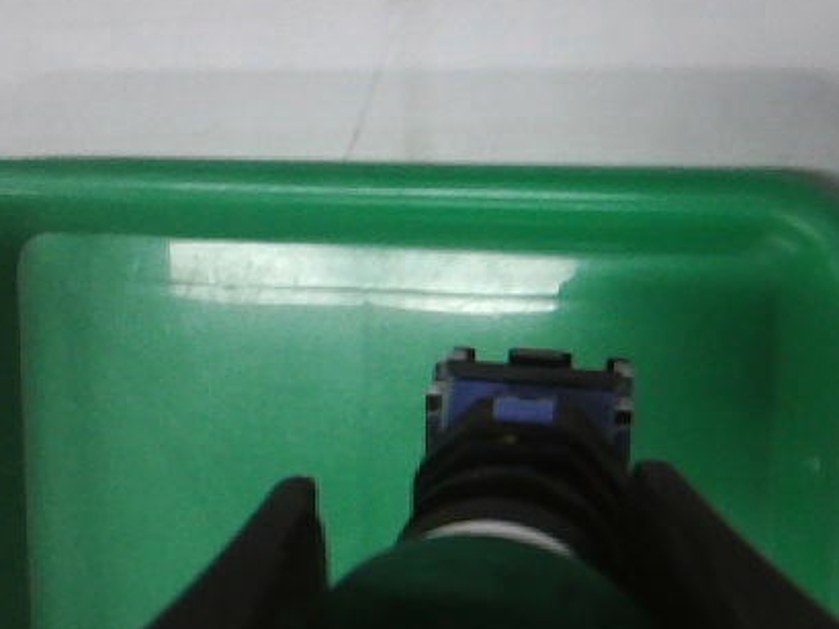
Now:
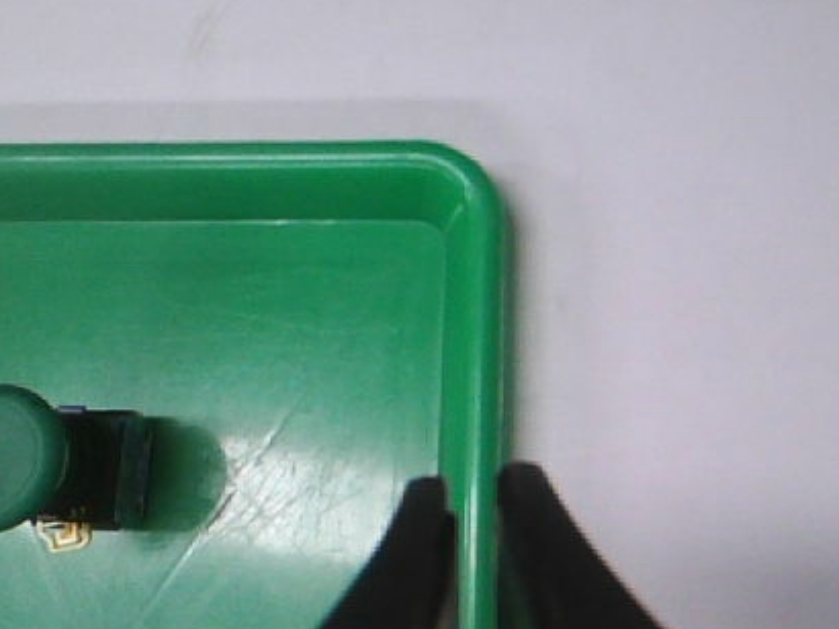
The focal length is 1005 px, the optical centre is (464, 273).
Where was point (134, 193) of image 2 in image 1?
[344, 220]
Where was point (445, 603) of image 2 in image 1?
on the gripper
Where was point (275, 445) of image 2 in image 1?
hidden
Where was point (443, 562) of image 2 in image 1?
on the gripper
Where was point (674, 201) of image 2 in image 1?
out of view
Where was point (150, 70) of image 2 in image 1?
[344, 17]
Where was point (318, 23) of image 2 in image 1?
out of view
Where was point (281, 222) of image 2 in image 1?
[538, 247]
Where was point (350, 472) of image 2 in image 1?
hidden
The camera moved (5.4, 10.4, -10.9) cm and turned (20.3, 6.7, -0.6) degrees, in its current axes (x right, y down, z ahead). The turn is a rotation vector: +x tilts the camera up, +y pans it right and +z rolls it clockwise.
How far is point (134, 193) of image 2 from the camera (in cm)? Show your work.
In image 1: (344, 220)
Lens distortion: small
Without the rotation = (344, 220) rotated by (-20.3, -6.7, 0.6) degrees = (211, 587)
Shift in y = 587 - 193 = 394 px
Pixels from centre = 587 - 273 = 314 px
Depth = (focal length × move down - pixels from centre × move ahead) / shift = (1005 × 10.4 - 314 × (-10.9)) / 394 = (10452 - (-3422.6)) / 394 = 13874.6 / 394 = 35.2 cm
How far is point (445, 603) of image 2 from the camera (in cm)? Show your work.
In image 1: it moves with the camera, so can't triangulate
Depth ≈ 8.7 cm
